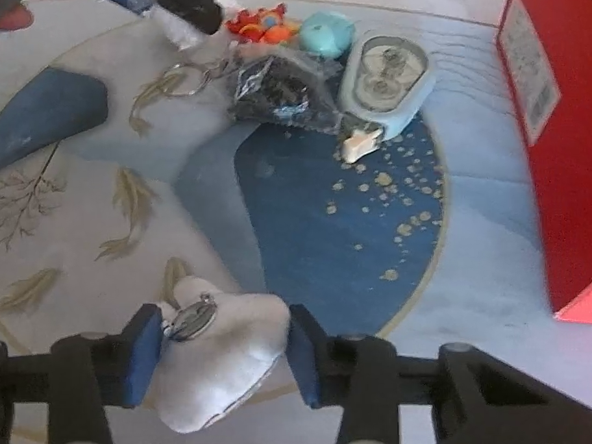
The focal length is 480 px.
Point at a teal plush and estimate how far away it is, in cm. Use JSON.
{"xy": [328, 34], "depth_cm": 25.3}
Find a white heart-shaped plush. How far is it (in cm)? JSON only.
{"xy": [205, 376], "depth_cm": 12.5}
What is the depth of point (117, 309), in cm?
18.6
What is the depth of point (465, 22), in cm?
29.5
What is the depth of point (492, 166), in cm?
22.0
